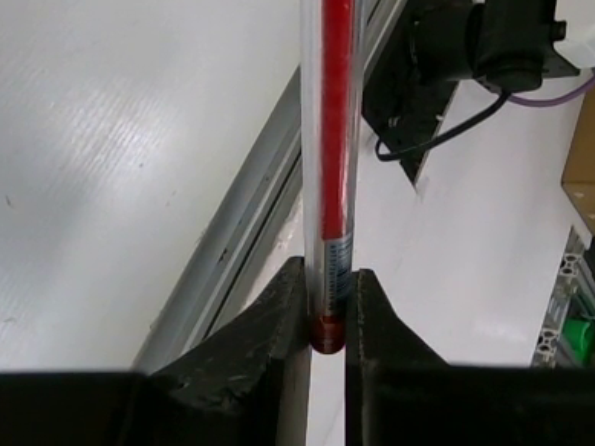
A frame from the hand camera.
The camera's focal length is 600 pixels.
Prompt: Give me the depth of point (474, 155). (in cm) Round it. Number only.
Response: 63

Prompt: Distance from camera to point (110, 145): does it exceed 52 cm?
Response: No.

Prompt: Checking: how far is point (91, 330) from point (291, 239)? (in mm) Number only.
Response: 152

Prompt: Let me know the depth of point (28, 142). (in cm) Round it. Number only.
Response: 31

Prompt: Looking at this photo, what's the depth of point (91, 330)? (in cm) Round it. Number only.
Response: 34

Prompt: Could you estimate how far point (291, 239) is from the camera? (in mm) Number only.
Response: 437

